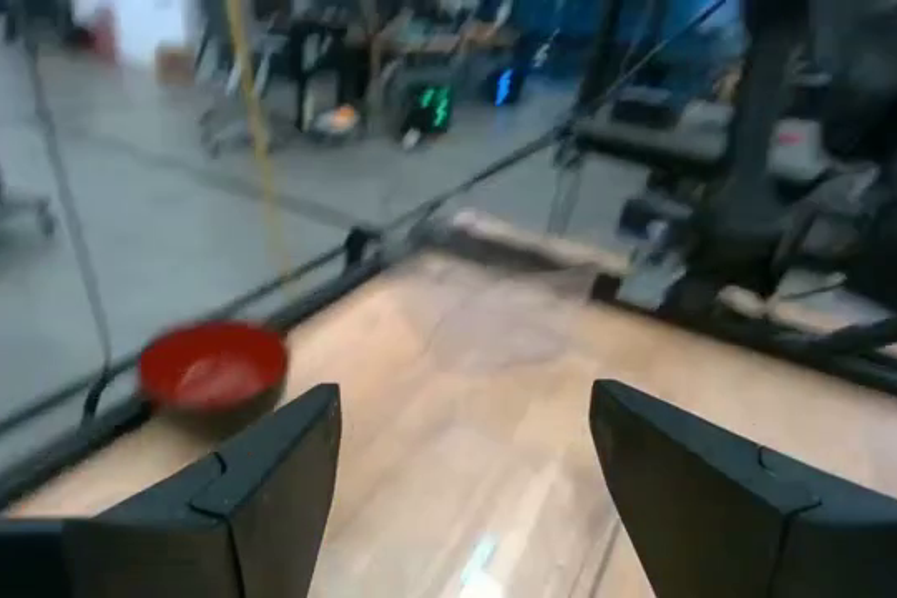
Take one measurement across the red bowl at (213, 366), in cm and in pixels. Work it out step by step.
Physical span ≈ 10.8 cm
Edge pixels: (138, 367), (286, 367)
Apparent span = 286 - 138 = 148 px
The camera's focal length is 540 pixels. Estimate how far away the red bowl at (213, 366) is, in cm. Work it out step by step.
Depth = focal length · physical span / apparent span = 540 · 10.8 / 148 = 39.4 cm
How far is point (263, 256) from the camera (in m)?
2.559
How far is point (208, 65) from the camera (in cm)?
373.4
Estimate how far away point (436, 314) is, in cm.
62.2
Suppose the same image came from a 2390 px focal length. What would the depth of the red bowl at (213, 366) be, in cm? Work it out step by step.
Depth = focal length · physical span / apparent span = 2390 · 10.8 / 148 = 174.4 cm
